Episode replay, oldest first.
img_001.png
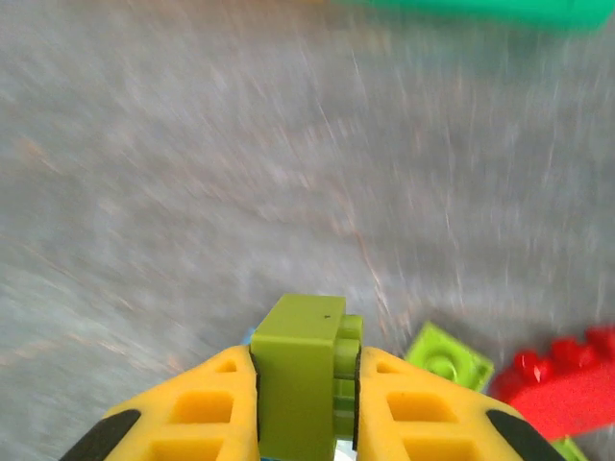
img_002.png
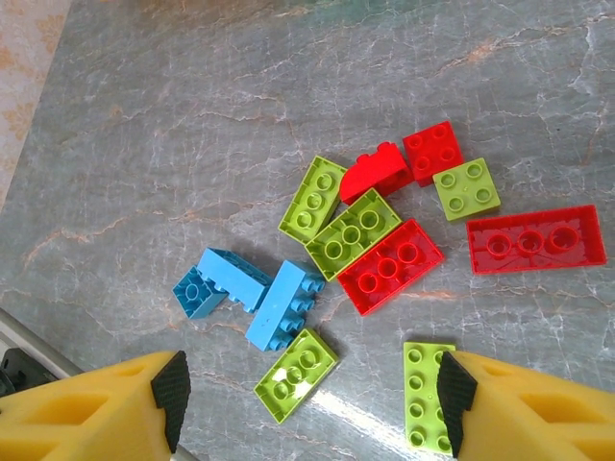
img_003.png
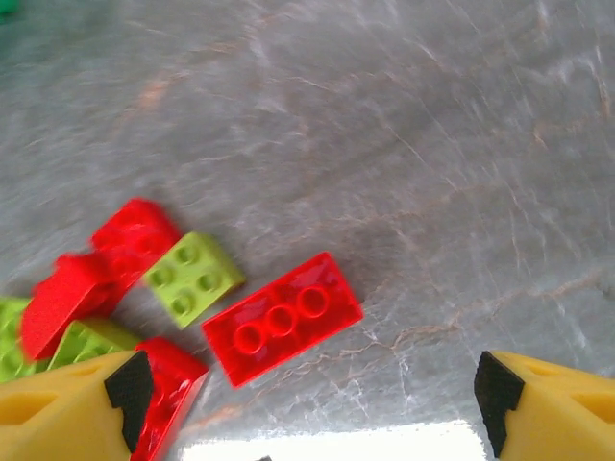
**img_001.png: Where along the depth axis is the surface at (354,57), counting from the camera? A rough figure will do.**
Approximately 8 in.

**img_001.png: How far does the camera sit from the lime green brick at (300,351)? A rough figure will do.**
Roughly 3 in.

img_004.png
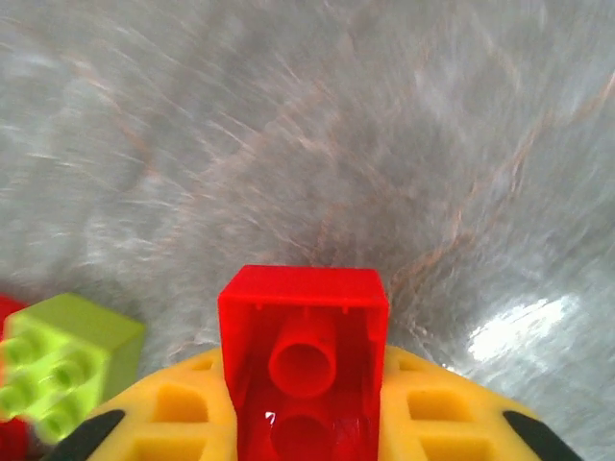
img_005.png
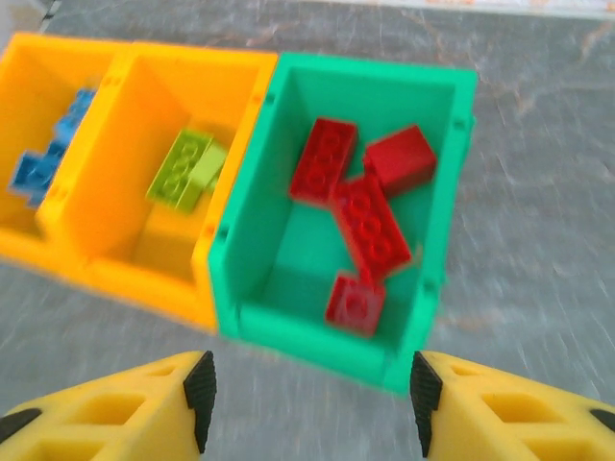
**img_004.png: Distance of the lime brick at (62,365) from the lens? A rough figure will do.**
It's 4 in away.

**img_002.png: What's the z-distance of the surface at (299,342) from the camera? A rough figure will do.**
11 in or so.

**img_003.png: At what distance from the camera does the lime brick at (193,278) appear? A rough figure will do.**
The lime brick at (193,278) sits about 7 in away.

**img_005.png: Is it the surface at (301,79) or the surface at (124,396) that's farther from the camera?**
the surface at (301,79)

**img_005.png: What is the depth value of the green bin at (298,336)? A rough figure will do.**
The camera is 9 in from the green bin at (298,336).

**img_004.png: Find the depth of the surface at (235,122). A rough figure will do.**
Depth: 4 in.

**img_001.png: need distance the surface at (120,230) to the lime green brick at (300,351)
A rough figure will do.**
~7 in

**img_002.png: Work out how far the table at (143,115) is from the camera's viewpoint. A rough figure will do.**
That's 16 in.

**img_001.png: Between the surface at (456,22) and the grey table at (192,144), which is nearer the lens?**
The surface at (456,22) is closest.

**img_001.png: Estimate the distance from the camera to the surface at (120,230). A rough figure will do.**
The surface at (120,230) sits about 9 in away.

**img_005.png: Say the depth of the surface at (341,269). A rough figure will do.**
11 in.

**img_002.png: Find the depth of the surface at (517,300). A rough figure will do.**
Estimated at 9 in.

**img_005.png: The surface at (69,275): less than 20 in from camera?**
Yes.

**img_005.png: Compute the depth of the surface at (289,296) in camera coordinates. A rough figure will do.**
Around 11 in.

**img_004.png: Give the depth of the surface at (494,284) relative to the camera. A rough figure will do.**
4 in from the camera.

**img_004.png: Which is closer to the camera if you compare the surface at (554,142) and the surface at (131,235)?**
The surface at (554,142), it seems.

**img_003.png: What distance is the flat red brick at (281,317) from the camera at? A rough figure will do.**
About 6 in.

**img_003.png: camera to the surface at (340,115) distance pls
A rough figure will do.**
7 in.

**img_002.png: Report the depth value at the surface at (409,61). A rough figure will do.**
It's 11 in away.

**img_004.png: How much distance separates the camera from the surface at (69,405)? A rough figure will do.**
Roughly 4 in from the viewpoint.

